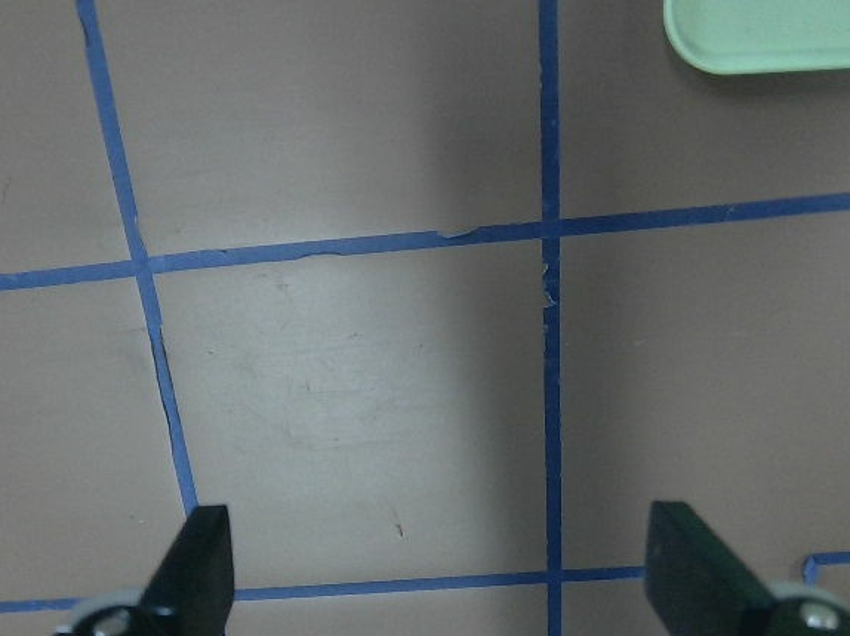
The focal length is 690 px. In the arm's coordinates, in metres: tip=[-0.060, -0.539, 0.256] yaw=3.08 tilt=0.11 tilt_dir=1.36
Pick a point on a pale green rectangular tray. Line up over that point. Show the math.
Pale green rectangular tray: at (720, 36)
Going straight down, the gripper lands at: (424, 280)
Error right in the picture: about 0.154 m
Error up in the picture: about 0.128 m
Picture right, in the arm's axes = (cos(yaw), sin(yaw)) = (cos(3.08), sin(3.08)) = (-0.998, 0.062)
Picture up, in the arm's axes = (-sin(yaw), cos(yaw)) = (-0.062, -0.998)
Move = error right * picture right + error up * picture up = 0.154 * (-0.998, 0.062) + 0.128 * (-0.062, -0.998) = (-0.162, -0.118) m
Target = tip + move = (-0.060, -0.539) + (-0.162, -0.118) = (-0.222, -0.657) m
Distance to move = sqrt((-0.162)^2 + (-0.118)^2) = 0.200 m
Lined up before moving (within 0.02 m)? 0.200 >= 0.02, so no
